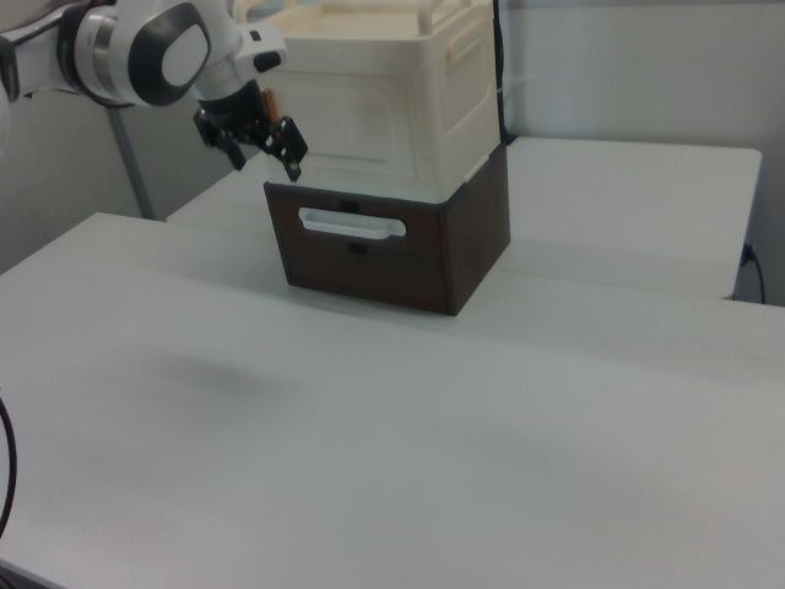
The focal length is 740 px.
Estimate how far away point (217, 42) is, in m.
0.836
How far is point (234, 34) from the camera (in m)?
0.855
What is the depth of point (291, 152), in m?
0.966
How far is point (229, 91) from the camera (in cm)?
88.1
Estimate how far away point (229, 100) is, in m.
0.900
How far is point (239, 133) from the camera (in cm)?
97.6
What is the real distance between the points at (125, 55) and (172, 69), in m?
0.046
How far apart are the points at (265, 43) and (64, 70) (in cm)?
22.5
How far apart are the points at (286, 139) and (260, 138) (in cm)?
4.2
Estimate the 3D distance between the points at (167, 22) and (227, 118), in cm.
17.5
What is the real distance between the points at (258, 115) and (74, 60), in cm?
23.2
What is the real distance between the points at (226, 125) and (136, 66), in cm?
19.3
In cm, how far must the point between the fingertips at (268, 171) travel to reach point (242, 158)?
4.5
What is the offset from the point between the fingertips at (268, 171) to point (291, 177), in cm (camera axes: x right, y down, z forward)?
3.7, 1.3, -3.0
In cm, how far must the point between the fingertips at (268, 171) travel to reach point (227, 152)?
6.0
